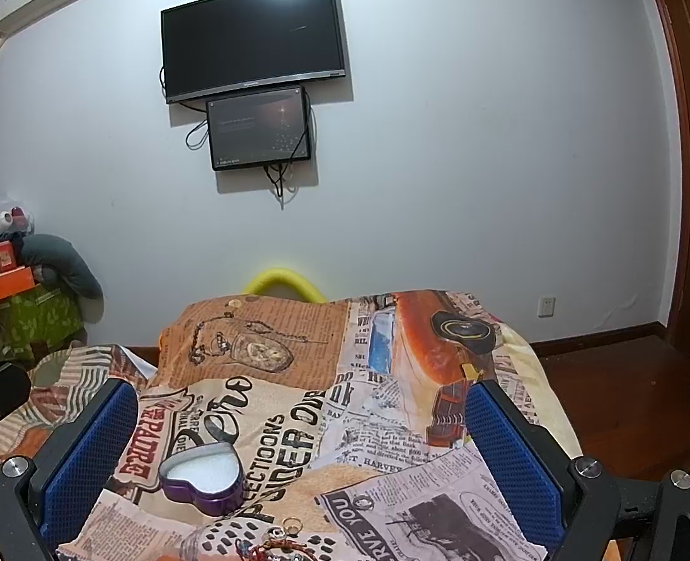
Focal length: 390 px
Estimate the camera's range to the cluttered green stand at column 19, row 312.
Answer: Roughly 1182 millimeters
Ranking point column 202, row 140 and point column 80, row 350 by distance from the camera, which comes out farther?
Answer: Point column 202, row 140
What is the direct line distance between the cluttered green stand at column 19, row 312 and point column 80, row 350?
Answer: Roughly 487 millimeters
For this image, is the camera closer to point column 403, row 492 or not, when compared with point column 345, row 439?
Answer: Yes
Quick one: depth of point column 486, row 156?
Answer: Roughly 1467 millimeters
I'd like the distance from the camera to point column 23, row 20.
Answer: Roughly 1167 millimeters
